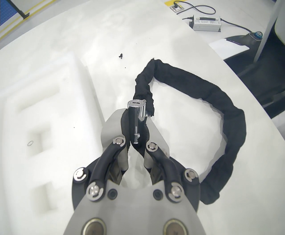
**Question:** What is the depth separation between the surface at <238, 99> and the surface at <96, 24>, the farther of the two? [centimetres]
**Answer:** 11.8 centimeters.

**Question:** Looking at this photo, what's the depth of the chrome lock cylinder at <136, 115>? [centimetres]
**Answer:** 10.8 centimeters.

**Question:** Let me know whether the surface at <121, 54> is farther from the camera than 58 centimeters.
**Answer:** No.

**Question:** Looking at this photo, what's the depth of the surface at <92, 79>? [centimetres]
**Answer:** 23.3 centimeters.

